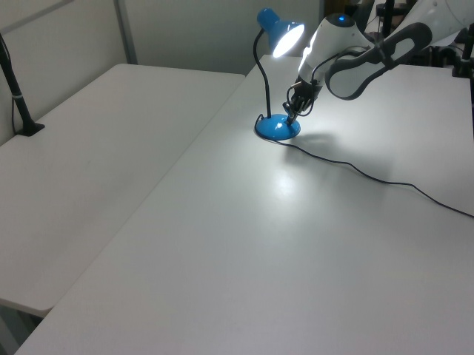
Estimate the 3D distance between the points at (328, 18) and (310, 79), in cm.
16.2
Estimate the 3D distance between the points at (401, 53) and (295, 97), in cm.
35.1
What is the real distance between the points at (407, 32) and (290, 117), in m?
0.460
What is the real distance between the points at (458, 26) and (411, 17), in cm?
9.6
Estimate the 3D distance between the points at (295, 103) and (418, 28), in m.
0.413
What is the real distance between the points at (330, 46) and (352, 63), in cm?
10.2
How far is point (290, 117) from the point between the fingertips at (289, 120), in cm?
2.8
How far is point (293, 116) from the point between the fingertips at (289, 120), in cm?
3.2
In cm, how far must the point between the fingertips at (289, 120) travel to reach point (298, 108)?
7.7
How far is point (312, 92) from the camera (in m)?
1.232
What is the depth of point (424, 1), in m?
0.947
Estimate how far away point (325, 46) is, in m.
1.110
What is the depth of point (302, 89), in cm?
123.0
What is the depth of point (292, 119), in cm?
135.0
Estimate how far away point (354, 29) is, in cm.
108.7
